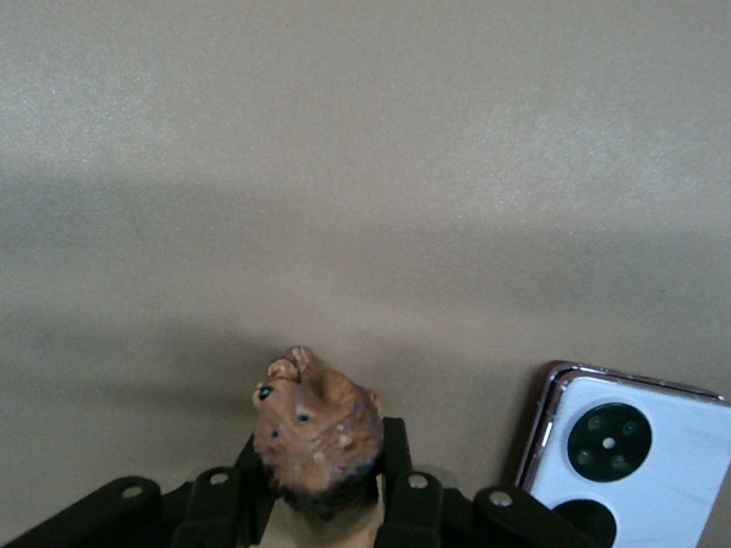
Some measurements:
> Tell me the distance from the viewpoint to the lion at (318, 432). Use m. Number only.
0.126
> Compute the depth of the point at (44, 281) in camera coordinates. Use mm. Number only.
164
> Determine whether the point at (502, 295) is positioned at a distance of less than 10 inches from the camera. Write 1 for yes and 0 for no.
1
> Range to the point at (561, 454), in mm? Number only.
172
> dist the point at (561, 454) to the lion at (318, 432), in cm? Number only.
9.9
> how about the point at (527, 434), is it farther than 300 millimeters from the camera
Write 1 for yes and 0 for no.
0
